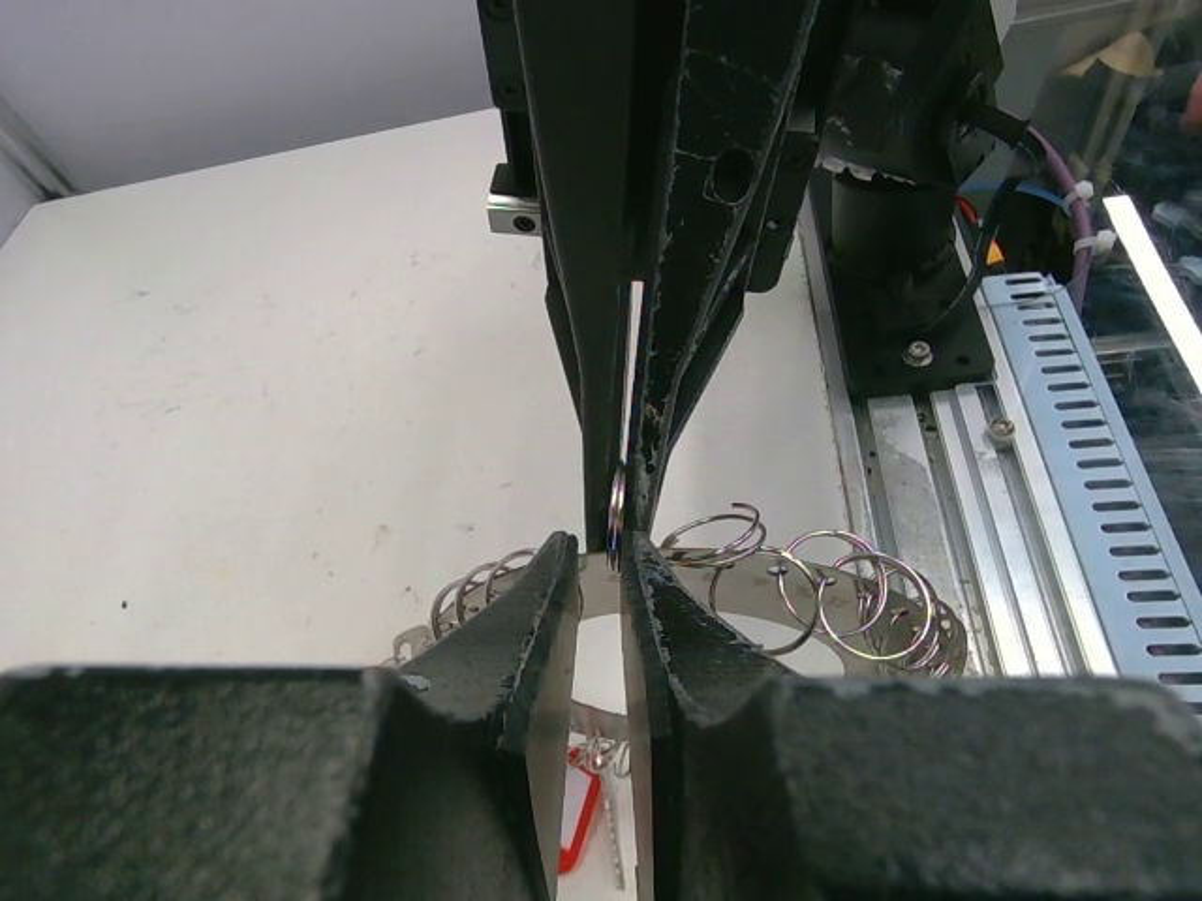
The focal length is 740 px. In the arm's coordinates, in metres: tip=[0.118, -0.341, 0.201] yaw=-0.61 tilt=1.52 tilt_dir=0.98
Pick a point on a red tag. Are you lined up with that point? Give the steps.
Red tag: pixel (583, 787)
Spot straight below the gripper: (709, 770)
Offset right in the picture ≈ -0.050 m
Offset up in the picture ≈ -0.005 m
Picture right, in the arm's axes = (cos(yaw), sin(yaw)) = (cos(-0.61), sin(-0.61)) = (0.820, -0.573)
Picture up, in the arm's axes = (-sin(yaw), cos(yaw)) = (0.573, 0.820)
Move = offset right × picture right + offset up × picture up = -0.050 × (0.820, -0.573) + (-0.005) × (0.573, 0.820) = (-0.044, 0.025) m
Goal = tip + move = (0.118, -0.341) + (-0.044, 0.025) = (0.074, -0.316) m
Length of the move = √((-0.044)² + 0.025²) = 0.051 m
Lined up (within 0.02 m)? 0.051 ≥ 0.02, so no
